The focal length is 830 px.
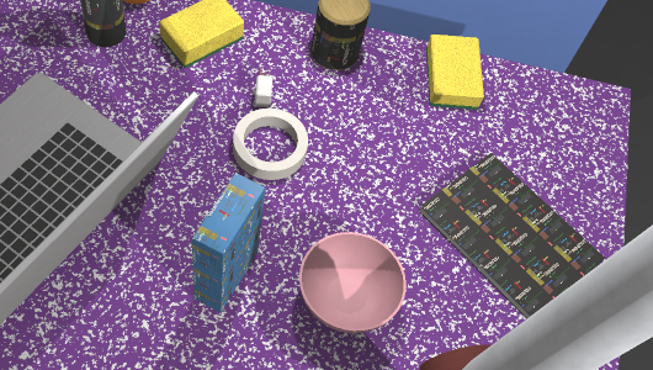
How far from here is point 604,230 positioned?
1183 mm

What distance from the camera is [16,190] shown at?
1.084m

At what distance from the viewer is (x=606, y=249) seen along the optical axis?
116.8 centimetres

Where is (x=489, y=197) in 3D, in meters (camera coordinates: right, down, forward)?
(0.223, 0.018, 1.170)

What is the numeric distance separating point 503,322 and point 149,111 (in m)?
0.565

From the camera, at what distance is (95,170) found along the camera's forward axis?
1.114 m

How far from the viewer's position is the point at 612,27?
2.298 meters

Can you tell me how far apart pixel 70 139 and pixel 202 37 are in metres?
0.246

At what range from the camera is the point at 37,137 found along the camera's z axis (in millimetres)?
1130

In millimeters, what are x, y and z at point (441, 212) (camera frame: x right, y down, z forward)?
(155, 38, 1149)

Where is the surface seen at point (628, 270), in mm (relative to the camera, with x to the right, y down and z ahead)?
(209, 60, 602)

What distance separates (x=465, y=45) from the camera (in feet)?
4.198

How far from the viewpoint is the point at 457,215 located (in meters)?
1.150

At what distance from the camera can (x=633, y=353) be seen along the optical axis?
1.828 m

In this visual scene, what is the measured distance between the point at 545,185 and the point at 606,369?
267mm
